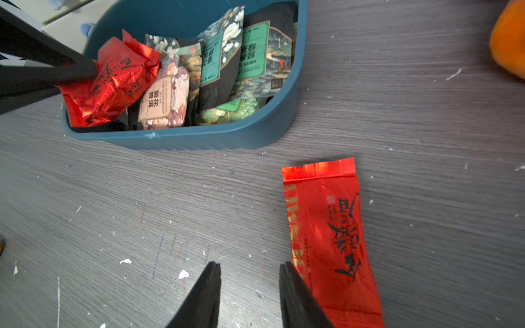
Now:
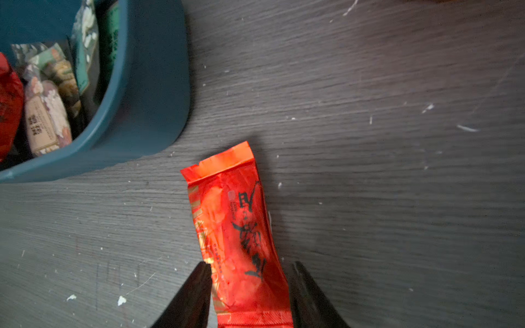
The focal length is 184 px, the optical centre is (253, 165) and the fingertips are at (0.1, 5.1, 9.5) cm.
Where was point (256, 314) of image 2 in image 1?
[341, 311]
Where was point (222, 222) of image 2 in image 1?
[317, 221]
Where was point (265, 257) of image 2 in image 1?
[360, 260]
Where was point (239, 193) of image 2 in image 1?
[340, 199]
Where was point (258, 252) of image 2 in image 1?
[354, 253]
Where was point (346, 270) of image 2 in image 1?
[433, 289]
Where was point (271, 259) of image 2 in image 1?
[363, 263]
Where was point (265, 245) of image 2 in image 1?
[360, 249]
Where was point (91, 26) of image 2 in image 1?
[235, 37]
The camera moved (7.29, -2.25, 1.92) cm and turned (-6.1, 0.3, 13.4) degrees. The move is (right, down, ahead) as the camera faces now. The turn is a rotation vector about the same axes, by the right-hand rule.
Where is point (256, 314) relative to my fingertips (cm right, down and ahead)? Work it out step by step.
Match in image 1: (341, 311)
Lens distortion: small
With the camera's turn undone = (341, 311) rotated by (6.1, -0.3, -13.4) degrees = (361, 259)
Parallax in x = 361 - 256 = 105 px
Pixels from centre = 361 - 253 = 108 px
Depth = (focal length * move right - pixels from centre * move ahead) / parallax = (184 * 7.29 - 108 * 1.92) / 105 = (1341.36 - 207.36) / 105 = 1134 / 105 = 10.8 cm
Right of the camera ≈ 0.2 cm
Down from the camera ≈ 8.2 cm
Offset = (right, down, depth) - fingertips = (0.2, 8.2, 10.8) - (0.1, 5.1, 9.5) = (0.1, 3.1, 1.3) cm
Between the fingers? no
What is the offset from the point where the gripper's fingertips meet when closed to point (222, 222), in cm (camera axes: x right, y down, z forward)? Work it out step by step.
Match in image 1: (317, 221)
Lens distortion: small
With the camera's turn undone = (317, 221) rotated by (6.1, -0.3, -13.4) degrees = (323, 185)
Parallax in x = 323 - 222 = 101 px
Pixels from centre = 323 - 253 = 70 px
Depth = (focal length * move right - pixels from centre * move ahead) / parallax = (184 * 7.29 - 70 * 1.92) / 101 = (1341.36 - 134.4) / 101 = 1206.96 / 101 = 12.0 cm
Right of the camera ≈ -2.1 cm
Down from the camera ≈ 3.5 cm
Offset = (right, down, depth) - fingertips = (-2.1, 3.5, 12.0) - (0.1, 5.1, 9.5) = (-2.2, -1.6, 2.5) cm
Between the fingers? no
